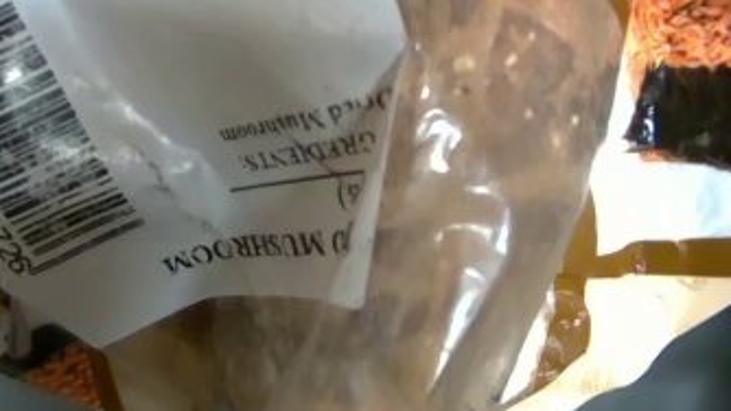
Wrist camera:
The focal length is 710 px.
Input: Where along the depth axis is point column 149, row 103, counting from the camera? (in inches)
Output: Around 3.6 inches
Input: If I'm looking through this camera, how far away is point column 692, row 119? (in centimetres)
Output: Around 10.8 centimetres
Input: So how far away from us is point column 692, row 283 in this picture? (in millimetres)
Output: Around 110 millimetres
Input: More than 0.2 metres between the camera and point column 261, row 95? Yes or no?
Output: No
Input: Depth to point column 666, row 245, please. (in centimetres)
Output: Around 10.9 centimetres
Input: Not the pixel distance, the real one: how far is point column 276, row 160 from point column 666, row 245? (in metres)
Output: Around 0.060 metres
